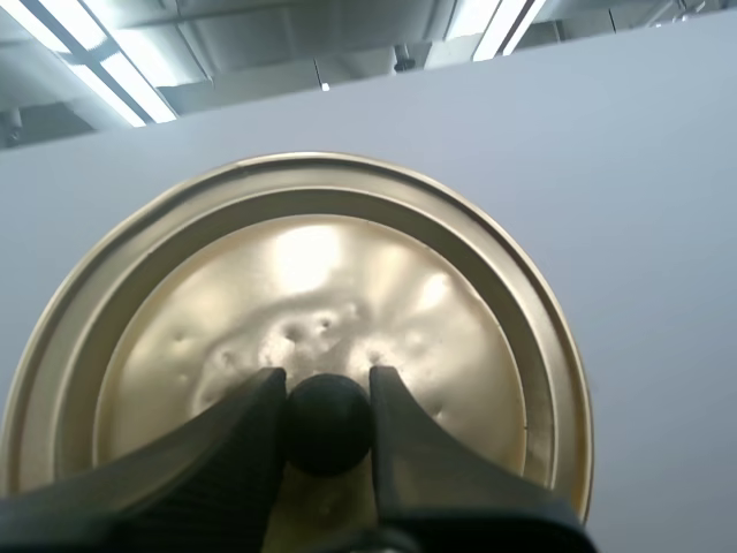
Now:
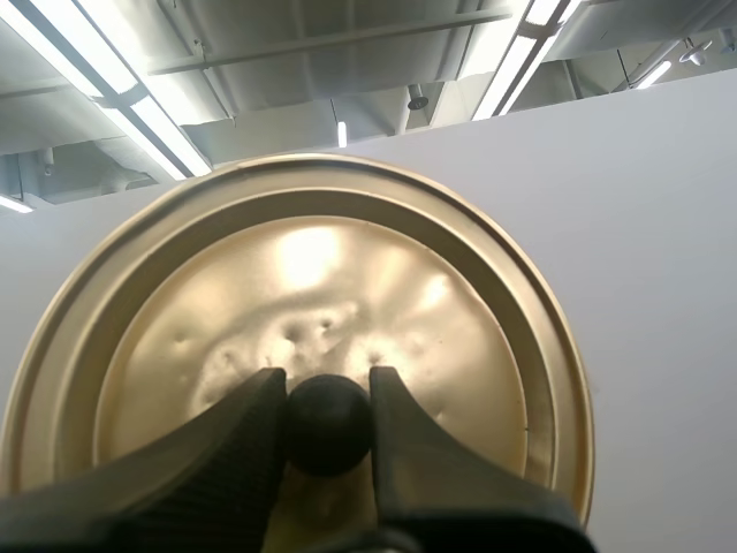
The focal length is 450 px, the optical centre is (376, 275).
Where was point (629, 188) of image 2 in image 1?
[624, 138]
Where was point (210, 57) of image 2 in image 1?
[184, 11]
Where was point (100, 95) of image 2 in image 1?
[67, 50]
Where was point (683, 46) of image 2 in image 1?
[676, 7]
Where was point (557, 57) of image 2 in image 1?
[548, 17]
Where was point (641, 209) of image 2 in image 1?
[636, 160]
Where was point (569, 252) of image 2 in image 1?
[560, 205]
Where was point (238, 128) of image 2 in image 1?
[217, 88]
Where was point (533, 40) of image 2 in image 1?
[523, 1]
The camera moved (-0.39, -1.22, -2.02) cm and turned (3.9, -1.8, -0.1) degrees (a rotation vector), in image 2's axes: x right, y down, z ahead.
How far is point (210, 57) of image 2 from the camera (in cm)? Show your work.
In image 1: (184, 11)
Lens distortion: small
Without the rotation = (184, 11) rotated by (-3.9, 1.8, 0.1) degrees = (207, 53)
Disparity in y = 53 - 57 = -4 px, too small to triangulate
Depth ≈ 200.0 cm
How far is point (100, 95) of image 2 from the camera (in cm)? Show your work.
In image 1: (67, 50)
Lens distortion: small
Without the rotation = (67, 50) rotated by (-3.9, 1.8, 0.1) degrees = (97, 91)
Disparity in y = 91 - 95 = -4 px, too small to triangulate
Depth ≈ 199.9 cm
